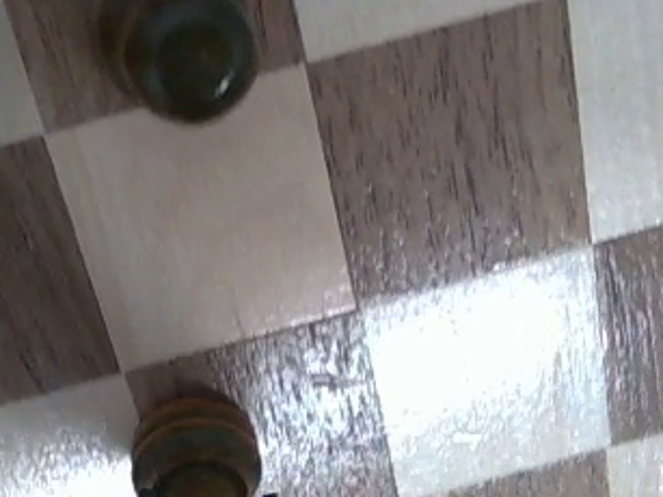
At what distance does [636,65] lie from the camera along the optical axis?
0.338 feet

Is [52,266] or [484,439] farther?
[484,439]

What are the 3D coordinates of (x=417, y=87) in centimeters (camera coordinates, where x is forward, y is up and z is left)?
(9.8, 1.8, -0.9)

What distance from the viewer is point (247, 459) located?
0.102 metres

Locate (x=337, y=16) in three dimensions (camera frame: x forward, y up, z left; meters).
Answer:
(0.093, 0.025, -0.001)

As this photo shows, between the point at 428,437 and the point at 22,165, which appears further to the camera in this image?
the point at 428,437

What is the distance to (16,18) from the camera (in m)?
0.085

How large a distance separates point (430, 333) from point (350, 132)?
2.8 cm

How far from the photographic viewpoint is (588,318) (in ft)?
0.372

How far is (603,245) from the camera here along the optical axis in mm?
110

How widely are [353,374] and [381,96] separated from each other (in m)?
0.035

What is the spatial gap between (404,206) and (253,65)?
0.039 meters

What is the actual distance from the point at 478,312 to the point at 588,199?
0.019 metres

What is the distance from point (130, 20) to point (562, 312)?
0.069m

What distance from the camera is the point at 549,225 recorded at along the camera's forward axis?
107mm

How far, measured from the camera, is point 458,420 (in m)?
0.114

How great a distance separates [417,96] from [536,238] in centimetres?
2.4

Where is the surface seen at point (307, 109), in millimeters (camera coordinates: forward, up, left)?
(96, 16, 3)

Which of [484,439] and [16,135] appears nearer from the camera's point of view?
[16,135]

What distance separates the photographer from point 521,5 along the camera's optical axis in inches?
3.83

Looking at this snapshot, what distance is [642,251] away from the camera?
0.112 metres
